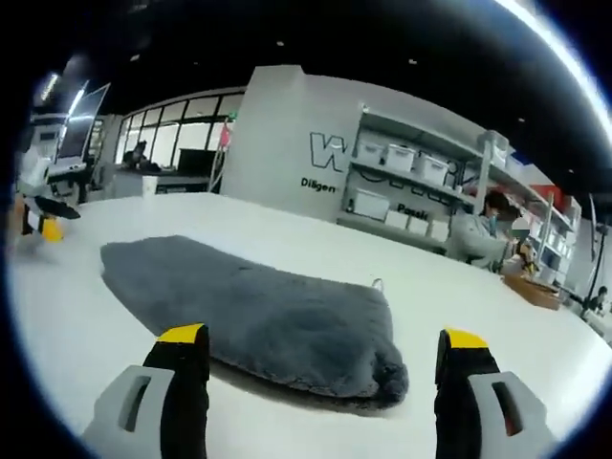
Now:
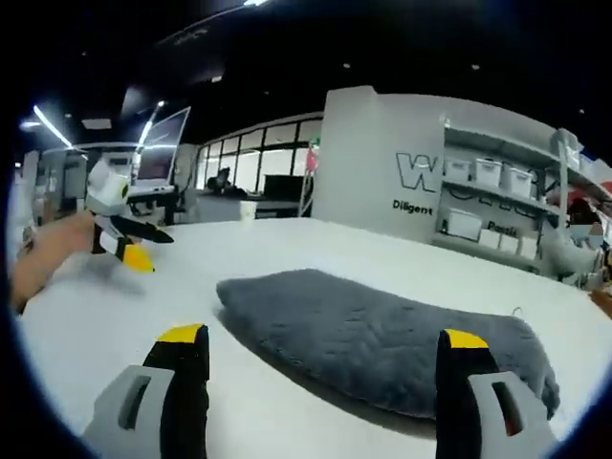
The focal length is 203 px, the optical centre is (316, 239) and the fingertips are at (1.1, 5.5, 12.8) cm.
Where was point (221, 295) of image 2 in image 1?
[103, 259]
